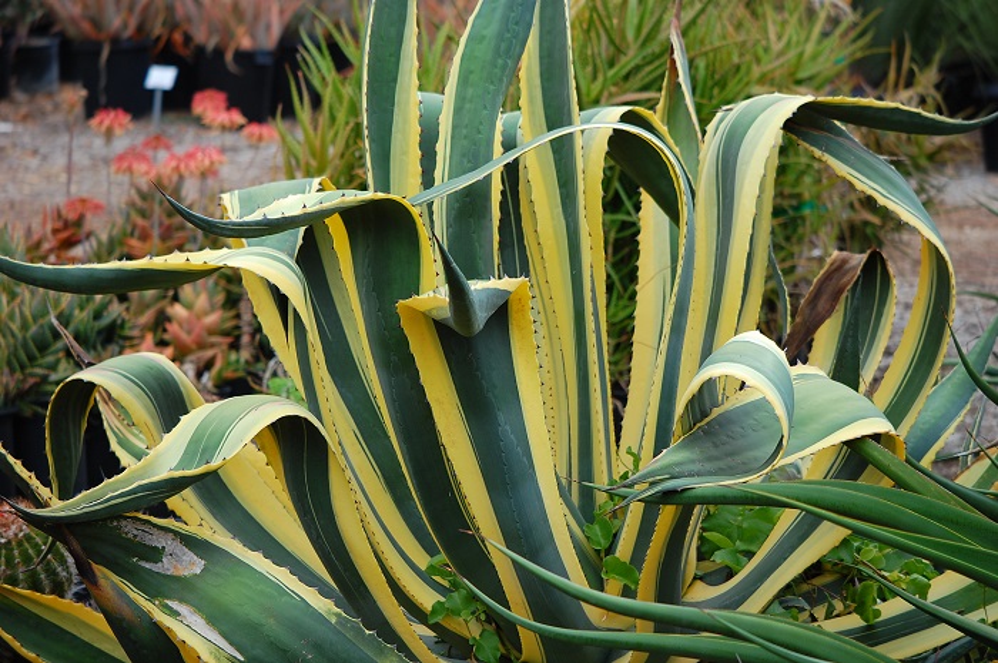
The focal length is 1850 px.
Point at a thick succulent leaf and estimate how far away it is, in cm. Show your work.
Position in the image: (703, 301)
Edge pixels: (639, 596), (754, 100)
Size in pixels = √((754 - 639)² + (596 - 100)²) = 509 px
Physical size ≈ 84.9 cm
Distance from the camera = focal length × physical size / size in pixels = 1850 × 84.9 / 509 = 308.6 cm
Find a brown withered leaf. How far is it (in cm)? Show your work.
Position in the image: (823, 298)
Edge pixels: (786, 354), (868, 251)
Size in pixels = √((868 - 786)² + (354 - 251)²) = 132 px
Physical size ≈ 22.8 cm
Distance from the camera = focal length × physical size / size in pixels = 1850 × 22.8 / 132 = 319.5 cm
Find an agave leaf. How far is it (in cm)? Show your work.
Position in the image: (208, 499)
Edge pixels: (77, 374), (340, 599)
Size in pixels = √((340 - 77)² + (599 - 374)²) = 346 px
Physical size ≈ 54.8 cm
Distance from the camera = focal length × physical size / size in pixels = 1850 × 54.8 / 346 = 293.0 cm
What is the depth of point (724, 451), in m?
2.483
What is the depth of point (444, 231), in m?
2.986
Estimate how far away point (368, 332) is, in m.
2.824
